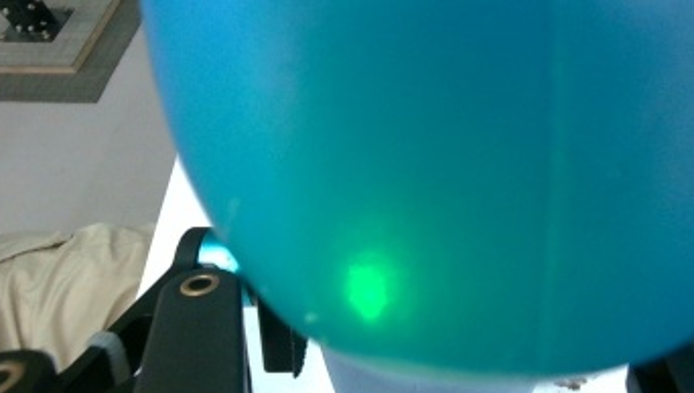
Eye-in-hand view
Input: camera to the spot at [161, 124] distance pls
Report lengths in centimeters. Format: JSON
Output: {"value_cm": 129.7}
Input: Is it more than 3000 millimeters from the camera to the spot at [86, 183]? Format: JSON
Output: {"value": false}
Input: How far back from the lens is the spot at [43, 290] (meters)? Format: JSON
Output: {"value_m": 0.383}
